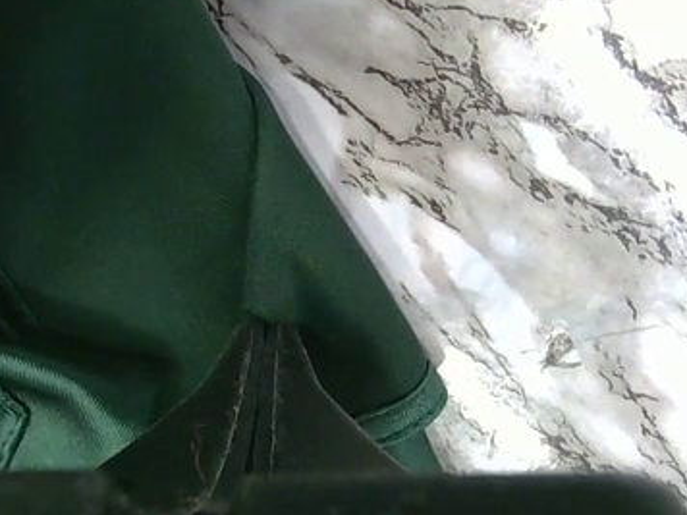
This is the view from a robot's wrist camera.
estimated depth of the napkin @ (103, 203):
145 millimetres
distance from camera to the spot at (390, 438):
153 millimetres
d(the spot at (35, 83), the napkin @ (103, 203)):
26 millimetres
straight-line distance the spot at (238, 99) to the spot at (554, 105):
57 millimetres
